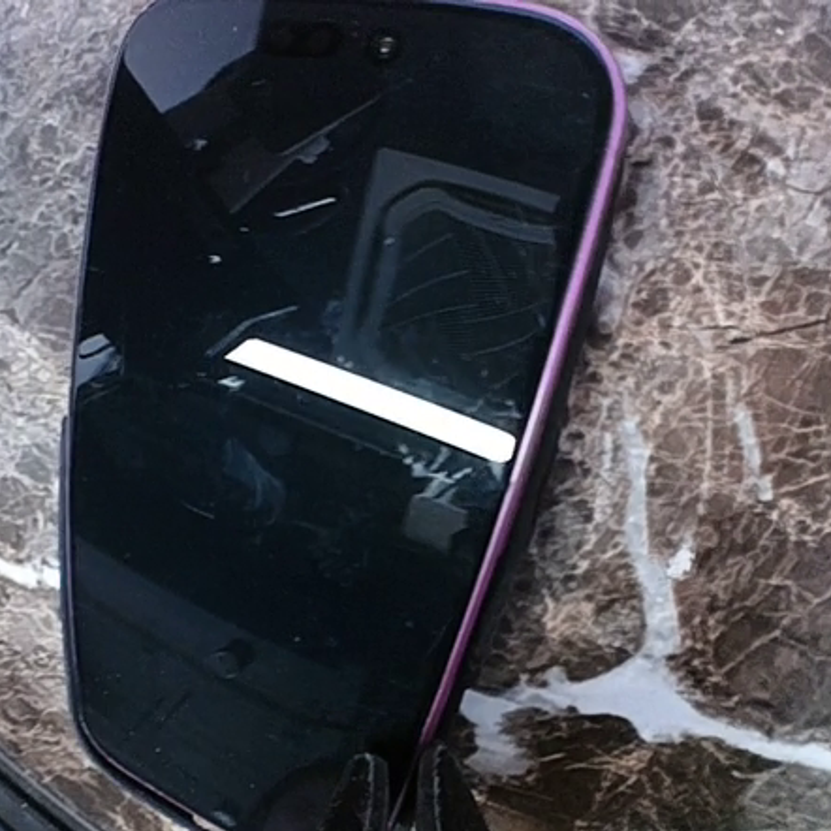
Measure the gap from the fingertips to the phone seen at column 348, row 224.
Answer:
0.08 m
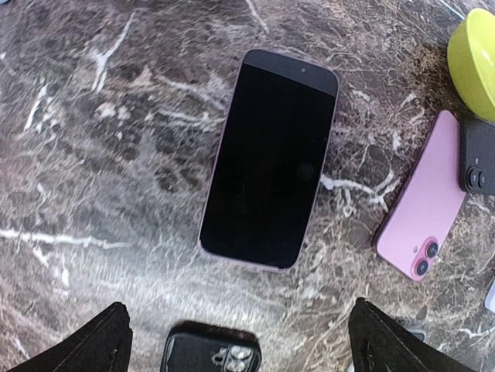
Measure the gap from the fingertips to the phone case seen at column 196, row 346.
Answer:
0.12 m
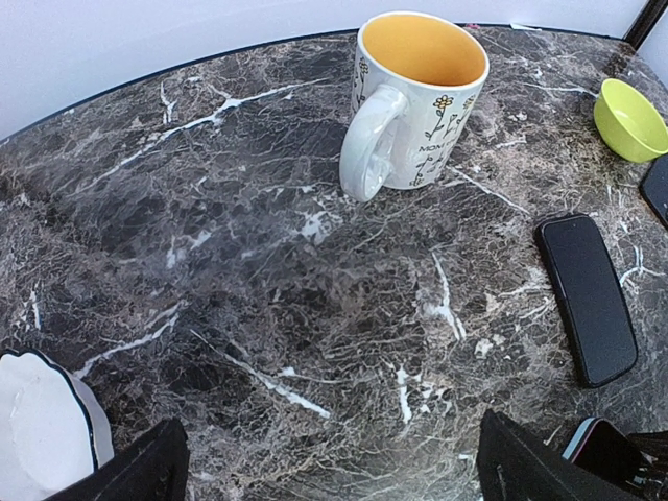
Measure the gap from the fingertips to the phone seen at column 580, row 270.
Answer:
0.27 m
